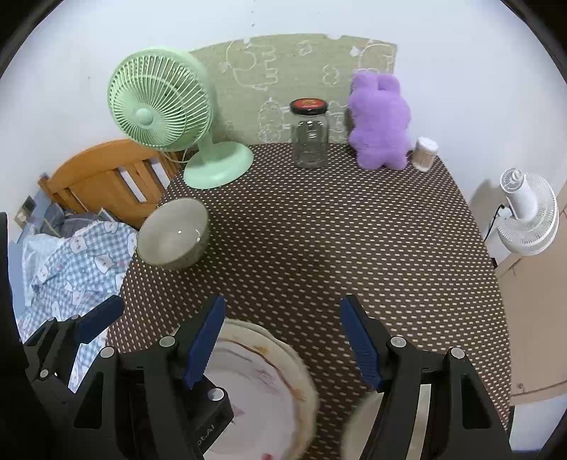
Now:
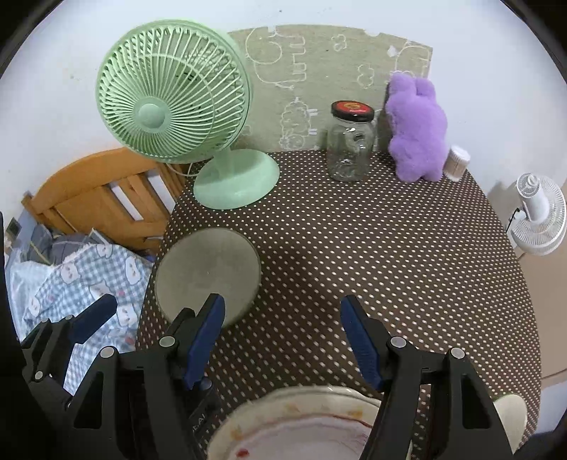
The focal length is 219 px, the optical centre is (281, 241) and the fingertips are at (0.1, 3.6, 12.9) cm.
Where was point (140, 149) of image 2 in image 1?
[138, 140]
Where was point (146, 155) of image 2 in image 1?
[144, 145]
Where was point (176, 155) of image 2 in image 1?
[163, 145]
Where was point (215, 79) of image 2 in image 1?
[184, 91]
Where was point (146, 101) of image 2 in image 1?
[140, 107]
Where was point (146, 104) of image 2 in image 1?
[141, 108]
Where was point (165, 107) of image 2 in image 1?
[153, 111]
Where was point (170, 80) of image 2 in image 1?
[155, 93]
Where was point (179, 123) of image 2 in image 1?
[163, 122]
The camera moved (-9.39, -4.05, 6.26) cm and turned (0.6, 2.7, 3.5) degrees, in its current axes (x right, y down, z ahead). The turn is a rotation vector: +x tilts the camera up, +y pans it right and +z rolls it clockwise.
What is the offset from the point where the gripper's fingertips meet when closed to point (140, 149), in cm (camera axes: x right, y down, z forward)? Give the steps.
Same point in image 1: (138, 140)
Lens distortion: too large to triangulate
Estimated depth ≈ 22.9 cm
Right of the camera ≈ -18.9 cm
Down from the camera ≈ -12.4 cm
Offset = (right, down, depth) − fingertips = (-18.9, -12.4, 22.9) − (0.1, 3.6, 12.9) = (-19.0, -16.0, 10.0) cm
If I closed now, would that point be between the fingertips? no
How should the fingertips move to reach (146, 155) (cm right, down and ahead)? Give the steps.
Same point in image 1: (144, 145)
Lens distortion: too large to triangulate
Estimated depth ≈ 24.3 cm
Right of the camera ≈ -18.6 cm
Down from the camera ≈ -11.9 cm
Offset = (right, down, depth) − fingertips = (-18.6, -11.9, 24.3) − (0.1, 3.6, 12.9) = (-18.7, -15.5, 11.4) cm
If I closed now, would that point be between the fingertips? no
